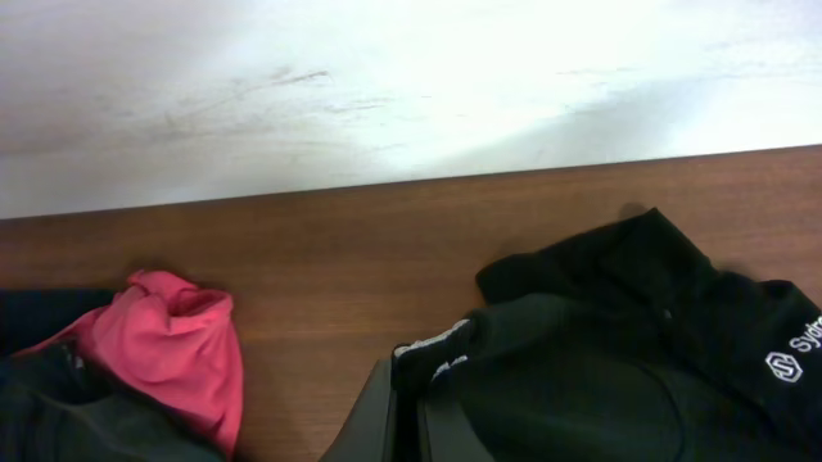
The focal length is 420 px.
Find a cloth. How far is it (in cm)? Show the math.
Location: (158, 338)
Endpoints: (138, 389), (193, 285)
Apparent span = sqrt((193 - 138)^2 + (389 - 285)^2) = 118 px
True span ≈ 9.9 cm
Distance from the camera = focal length * true span / apparent span = 420 * 9.9 / 118 = 35.2 cm
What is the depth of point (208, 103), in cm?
29.1
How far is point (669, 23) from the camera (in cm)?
24.8
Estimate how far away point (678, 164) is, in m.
0.411
